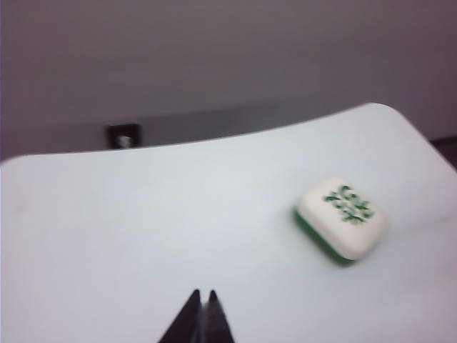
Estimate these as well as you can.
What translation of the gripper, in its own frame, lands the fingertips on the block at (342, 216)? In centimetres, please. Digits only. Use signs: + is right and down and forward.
(+13.9, +16.1, +25.9)
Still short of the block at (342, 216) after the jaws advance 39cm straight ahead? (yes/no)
No.
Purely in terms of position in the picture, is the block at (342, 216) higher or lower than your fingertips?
Higher.
